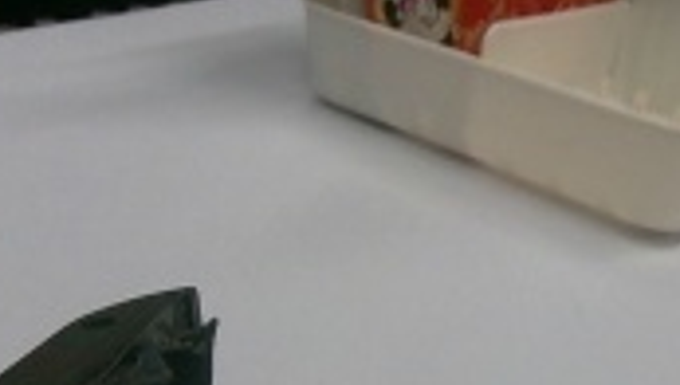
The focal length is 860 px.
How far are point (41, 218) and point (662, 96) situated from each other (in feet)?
0.988

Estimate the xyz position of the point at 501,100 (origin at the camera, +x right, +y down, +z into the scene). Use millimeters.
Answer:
(68, -39, 361)

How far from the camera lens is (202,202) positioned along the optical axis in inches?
13.90

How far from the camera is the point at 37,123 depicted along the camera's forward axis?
0.409 meters

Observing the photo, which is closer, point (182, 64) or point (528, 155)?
point (528, 155)

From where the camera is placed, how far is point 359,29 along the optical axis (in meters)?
0.402

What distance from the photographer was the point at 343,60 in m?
0.419

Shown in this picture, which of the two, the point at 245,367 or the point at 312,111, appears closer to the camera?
the point at 245,367

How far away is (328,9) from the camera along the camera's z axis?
0.413 m

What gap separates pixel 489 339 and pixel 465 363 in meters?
0.015

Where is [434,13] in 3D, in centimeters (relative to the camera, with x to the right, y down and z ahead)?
(4.4, -8.0, 39.8)

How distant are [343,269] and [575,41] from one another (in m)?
0.191

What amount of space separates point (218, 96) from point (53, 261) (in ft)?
0.534

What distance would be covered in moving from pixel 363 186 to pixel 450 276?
77mm

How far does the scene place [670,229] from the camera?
335 mm

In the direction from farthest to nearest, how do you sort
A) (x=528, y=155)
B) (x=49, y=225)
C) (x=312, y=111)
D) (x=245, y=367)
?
(x=312, y=111), (x=528, y=155), (x=49, y=225), (x=245, y=367)

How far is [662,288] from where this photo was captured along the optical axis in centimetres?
30.9

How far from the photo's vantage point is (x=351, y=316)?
285 mm

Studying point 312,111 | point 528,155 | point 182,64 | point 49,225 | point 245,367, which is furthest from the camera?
point 182,64

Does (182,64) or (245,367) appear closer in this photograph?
(245,367)

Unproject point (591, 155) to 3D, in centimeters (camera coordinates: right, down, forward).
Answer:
(10.2, -1.6, 34.0)

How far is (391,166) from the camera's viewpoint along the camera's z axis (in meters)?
0.390

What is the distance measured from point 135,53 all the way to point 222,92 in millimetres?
70
